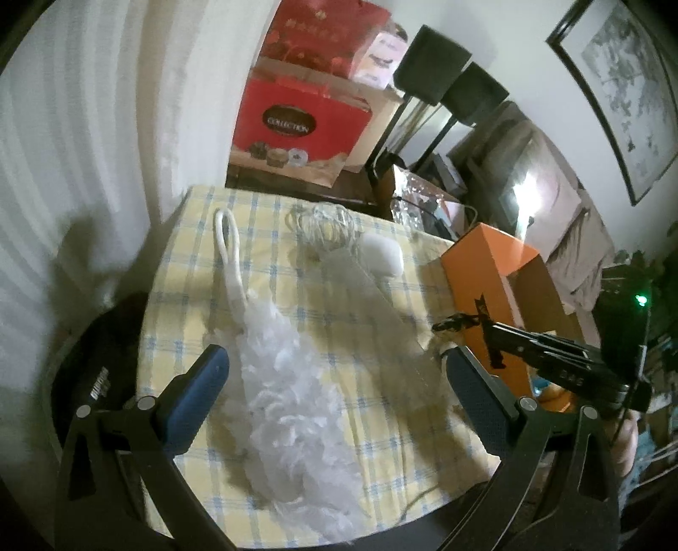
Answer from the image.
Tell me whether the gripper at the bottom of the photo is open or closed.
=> The gripper is open.
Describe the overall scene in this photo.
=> A table covered with a yellow and blue checked cloth stands in a cluttered room, with a fluffy white item and some clear, see-through material lying on it. Red boxes, an orange box and two dark panels on stands are around the far side, and a framed picture hangs on the wall. A black device with a green light is at the right.
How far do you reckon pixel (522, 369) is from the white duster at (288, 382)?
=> About 26.1 centimetres.
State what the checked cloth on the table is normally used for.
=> It is normally used to cover and protect a table.
